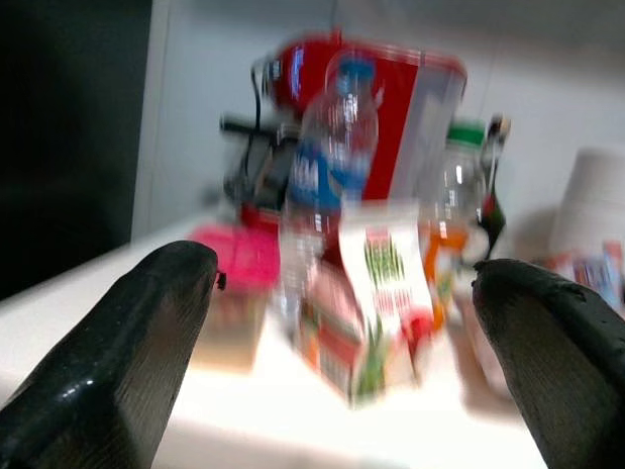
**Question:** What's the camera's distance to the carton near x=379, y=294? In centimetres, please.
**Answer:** 25.0

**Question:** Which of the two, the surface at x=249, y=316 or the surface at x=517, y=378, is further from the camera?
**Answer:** surface at x=249, y=316

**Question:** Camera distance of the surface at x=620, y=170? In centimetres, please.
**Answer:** 52.9

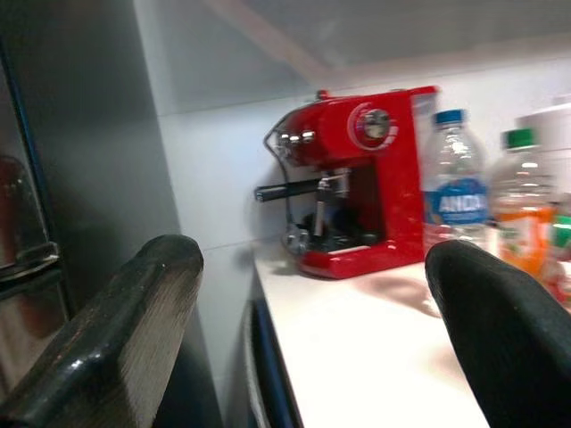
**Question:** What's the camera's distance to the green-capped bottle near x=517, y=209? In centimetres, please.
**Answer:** 38.1

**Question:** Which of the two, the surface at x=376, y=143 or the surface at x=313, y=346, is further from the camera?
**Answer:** surface at x=376, y=143

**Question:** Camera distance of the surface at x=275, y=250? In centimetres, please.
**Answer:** 76.2

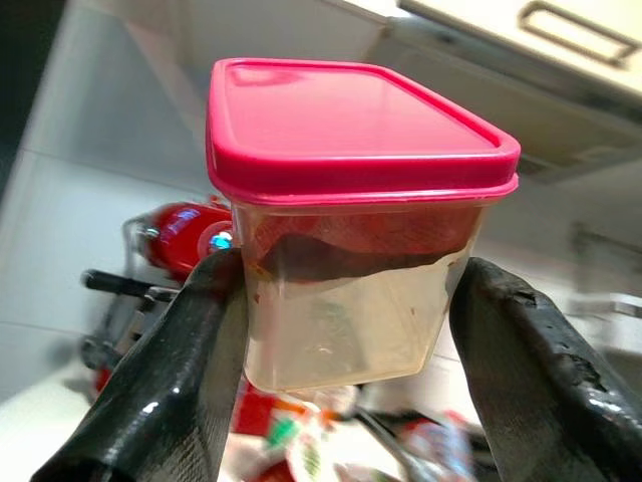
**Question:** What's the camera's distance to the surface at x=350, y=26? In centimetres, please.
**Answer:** 56.7

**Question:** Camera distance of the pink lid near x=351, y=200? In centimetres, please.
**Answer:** 6.8

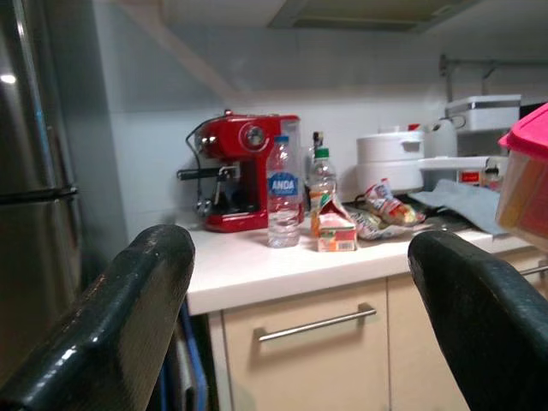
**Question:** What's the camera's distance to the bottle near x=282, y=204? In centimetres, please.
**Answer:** 65.2

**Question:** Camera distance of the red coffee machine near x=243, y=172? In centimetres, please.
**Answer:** 91.4

